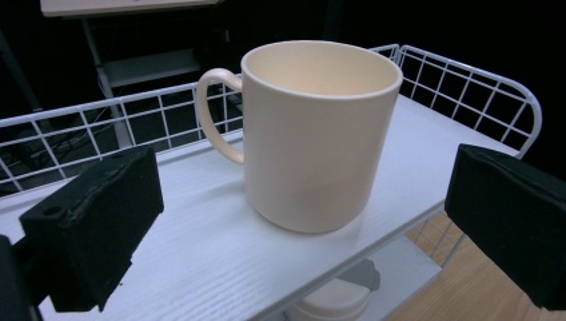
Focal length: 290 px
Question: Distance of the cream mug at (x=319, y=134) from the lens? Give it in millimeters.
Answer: around 127 mm

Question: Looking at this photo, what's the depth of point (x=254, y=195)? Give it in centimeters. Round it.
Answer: around 17 cm

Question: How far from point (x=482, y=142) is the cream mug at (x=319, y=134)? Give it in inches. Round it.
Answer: around 8 in

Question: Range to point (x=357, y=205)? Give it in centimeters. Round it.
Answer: around 17 cm

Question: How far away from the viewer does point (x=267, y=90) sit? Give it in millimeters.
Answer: around 125 mm

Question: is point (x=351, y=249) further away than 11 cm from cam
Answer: yes

